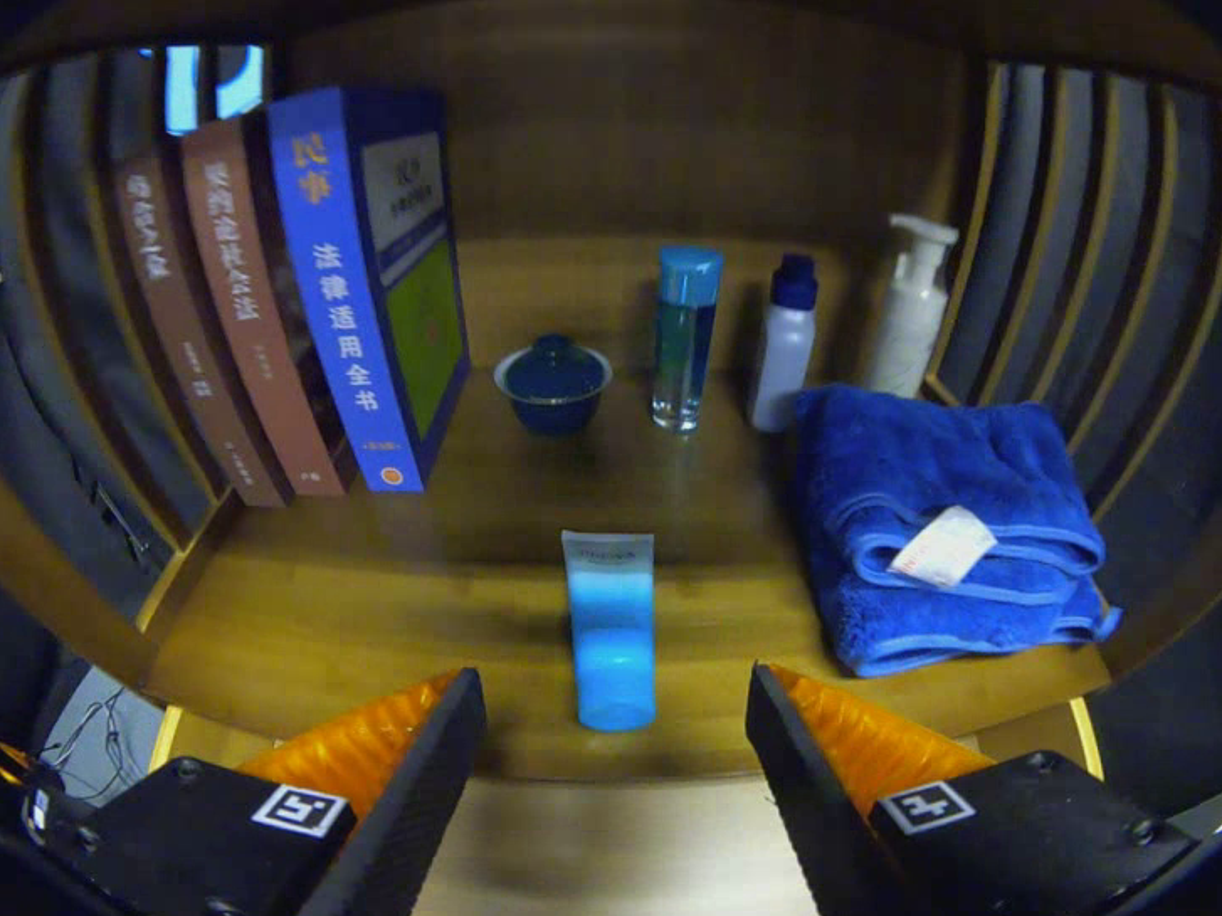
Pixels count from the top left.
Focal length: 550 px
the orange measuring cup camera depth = Not in view
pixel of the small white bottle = (784, 345)
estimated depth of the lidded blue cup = 34 centimetres
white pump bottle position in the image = (911, 303)
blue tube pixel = (611, 629)
